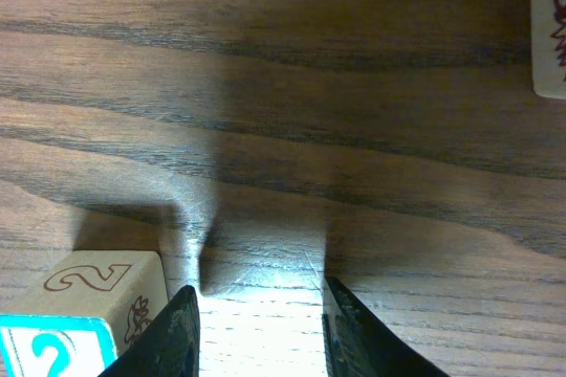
**Figure out the distance from the fingertips to the cube near (561, 16). Report lengths in inches. Number only.**
3.7

